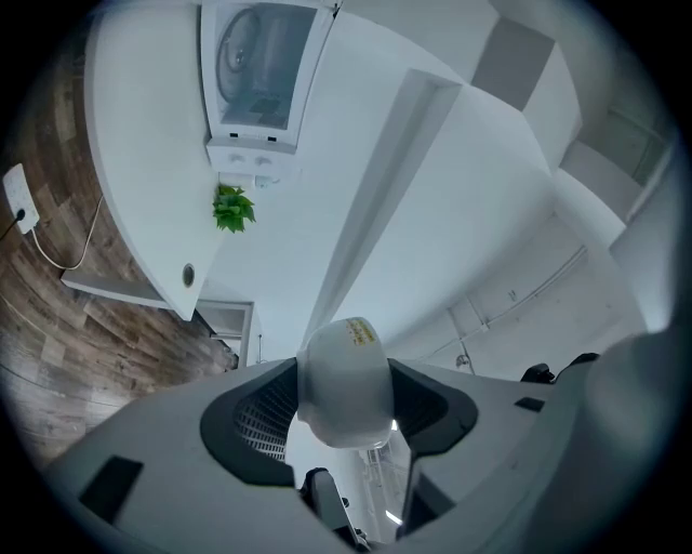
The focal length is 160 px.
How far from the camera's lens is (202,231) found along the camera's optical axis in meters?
0.386

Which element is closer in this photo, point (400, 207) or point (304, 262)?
point (400, 207)

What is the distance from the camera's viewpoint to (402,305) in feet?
5.077

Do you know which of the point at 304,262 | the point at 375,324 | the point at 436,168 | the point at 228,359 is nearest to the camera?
the point at 436,168

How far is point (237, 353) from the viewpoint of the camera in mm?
2457

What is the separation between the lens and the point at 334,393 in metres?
0.078

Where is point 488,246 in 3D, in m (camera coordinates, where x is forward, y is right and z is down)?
(1.029, 1.127, -0.236)

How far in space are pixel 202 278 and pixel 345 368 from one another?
1.832ft

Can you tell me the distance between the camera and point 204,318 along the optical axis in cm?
143.5

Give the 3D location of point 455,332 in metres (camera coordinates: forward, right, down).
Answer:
(1.765, 1.397, 0.718)

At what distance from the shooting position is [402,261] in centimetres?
100.0

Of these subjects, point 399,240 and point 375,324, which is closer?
point 399,240

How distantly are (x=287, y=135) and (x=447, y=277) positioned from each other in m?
1.453

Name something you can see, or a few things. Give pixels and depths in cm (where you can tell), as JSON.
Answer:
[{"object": "microwave", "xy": [260, 65]}, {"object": "bowl", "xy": [344, 379], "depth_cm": 8.1}]

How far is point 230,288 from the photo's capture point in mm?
1162

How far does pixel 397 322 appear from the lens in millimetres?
1941

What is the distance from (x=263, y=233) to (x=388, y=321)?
161.2 centimetres

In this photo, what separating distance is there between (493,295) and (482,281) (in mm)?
199
